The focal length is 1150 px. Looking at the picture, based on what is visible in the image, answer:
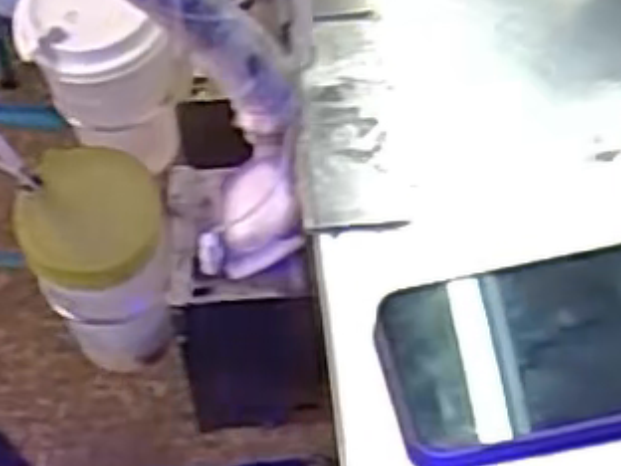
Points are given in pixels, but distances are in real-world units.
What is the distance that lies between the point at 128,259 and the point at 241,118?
0.092 m

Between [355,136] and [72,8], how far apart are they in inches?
7.48

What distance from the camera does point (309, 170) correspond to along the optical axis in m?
0.570

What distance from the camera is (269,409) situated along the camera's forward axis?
0.708 metres

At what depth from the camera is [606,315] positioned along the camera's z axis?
0.502m

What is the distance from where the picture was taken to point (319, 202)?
1.804 feet

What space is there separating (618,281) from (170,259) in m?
0.237

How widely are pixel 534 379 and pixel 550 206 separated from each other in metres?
0.099

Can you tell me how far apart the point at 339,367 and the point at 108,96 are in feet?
0.728

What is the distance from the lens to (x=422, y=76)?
23.42 inches

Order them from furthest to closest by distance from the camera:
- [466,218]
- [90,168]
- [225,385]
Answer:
1. [225,385]
2. [90,168]
3. [466,218]

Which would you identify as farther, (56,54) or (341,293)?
(56,54)

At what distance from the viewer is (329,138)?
1.903 ft

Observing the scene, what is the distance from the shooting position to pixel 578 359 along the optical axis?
49.3 cm

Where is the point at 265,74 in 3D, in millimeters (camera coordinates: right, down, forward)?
(-22, -76, 555)

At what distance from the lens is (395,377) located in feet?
1.622

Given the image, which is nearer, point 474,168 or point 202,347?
point 474,168

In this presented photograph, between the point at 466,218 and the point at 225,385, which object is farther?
the point at 225,385

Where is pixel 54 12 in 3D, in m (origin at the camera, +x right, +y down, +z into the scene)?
(-0.146, -0.126, 0.648)

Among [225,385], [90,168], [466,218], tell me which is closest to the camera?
[466,218]

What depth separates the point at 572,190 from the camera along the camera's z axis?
1.823ft

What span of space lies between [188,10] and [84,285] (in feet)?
0.530

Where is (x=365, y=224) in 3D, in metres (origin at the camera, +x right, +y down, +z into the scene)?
(0.025, -0.004, 0.542)
